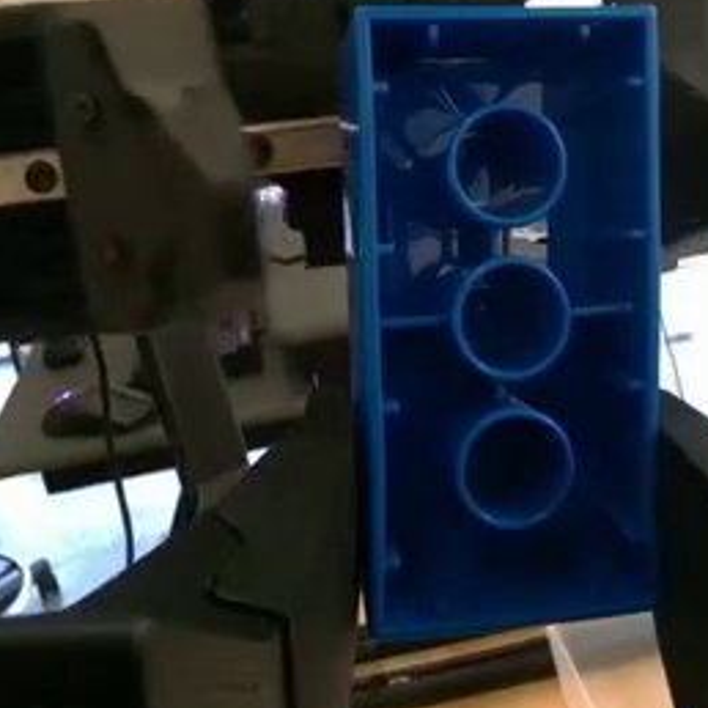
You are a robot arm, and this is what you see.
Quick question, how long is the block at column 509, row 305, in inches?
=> Somewhere around 2.4 in.
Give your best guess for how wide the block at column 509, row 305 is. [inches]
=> Something like 1.2 in.
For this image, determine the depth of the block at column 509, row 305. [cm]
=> Approximately 9.4 cm.
